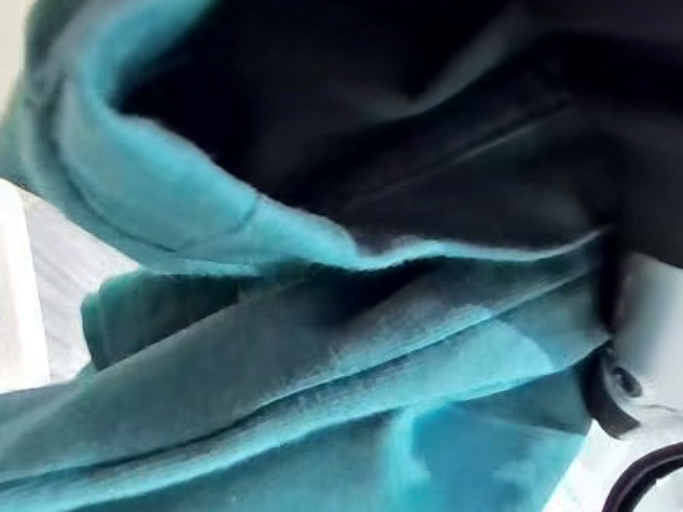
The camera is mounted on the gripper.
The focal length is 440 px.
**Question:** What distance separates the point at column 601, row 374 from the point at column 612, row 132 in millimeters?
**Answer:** roughly 48 millimetres

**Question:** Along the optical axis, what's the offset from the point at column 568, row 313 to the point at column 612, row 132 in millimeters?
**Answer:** roughly -22 millimetres

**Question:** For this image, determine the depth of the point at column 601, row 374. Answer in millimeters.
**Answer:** roughly 87 millimetres

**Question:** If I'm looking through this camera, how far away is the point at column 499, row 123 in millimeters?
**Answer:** roughly 73 millimetres

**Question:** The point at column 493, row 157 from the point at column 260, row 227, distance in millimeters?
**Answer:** roughly 42 millimetres

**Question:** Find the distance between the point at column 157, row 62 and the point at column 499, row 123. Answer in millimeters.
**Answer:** roughly 52 millimetres

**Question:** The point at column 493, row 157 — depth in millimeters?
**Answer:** roughly 77 millimetres

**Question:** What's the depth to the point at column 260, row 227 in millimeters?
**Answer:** roughly 63 millimetres

